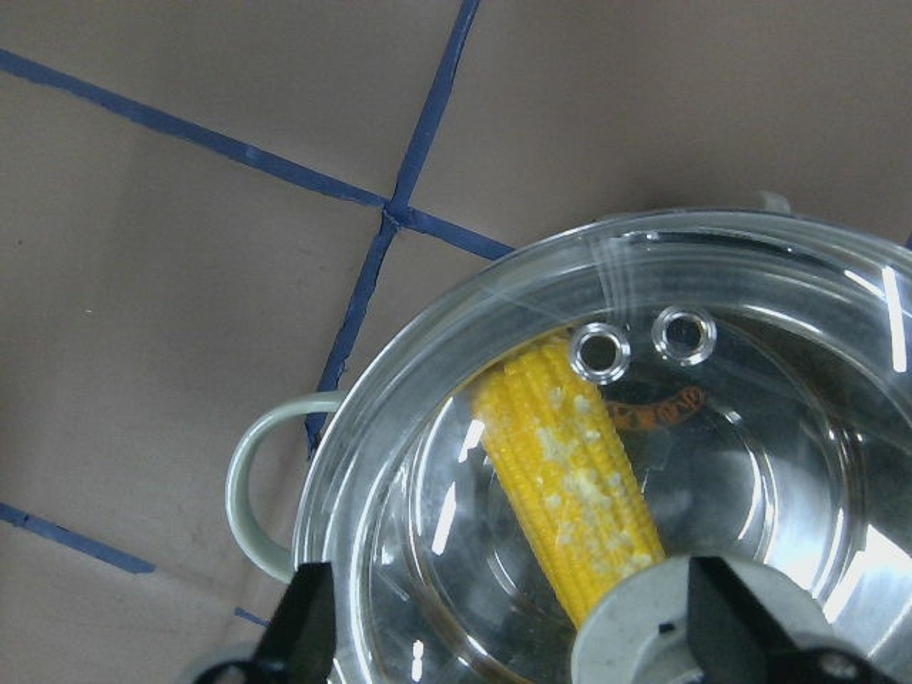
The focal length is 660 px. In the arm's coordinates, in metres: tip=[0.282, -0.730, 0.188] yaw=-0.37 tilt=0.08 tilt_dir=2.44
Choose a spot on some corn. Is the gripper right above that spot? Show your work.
Corn: pixel (552, 442)
Going straight down, the gripper lands at: (508, 474)
Offset right in the picture ≈ 0.016 m
Offset up in the picture ≈ 0.014 m
Picture right, in the arm's axes = (cos(yaw), sin(yaw)) = (cos(-0.37), sin(-0.37)) = (0.932, -0.362)
Picture up, in the arm's axes = (-sin(yaw), cos(yaw)) = (0.362, 0.932)
Move = offset right × picture right + offset up × picture up = 0.016 × (0.932, -0.362) + 0.014 × (0.362, 0.932) = (0.020, 0.007) m
Goal = tip + move = (0.282, -0.730) + (0.020, 0.007) = (0.302, -0.723) m
Distance to move = √(0.020² + 0.007²) = 0.021 m
Lined up (within 0.02 m)? 0.021 ≥ 0.02, so no
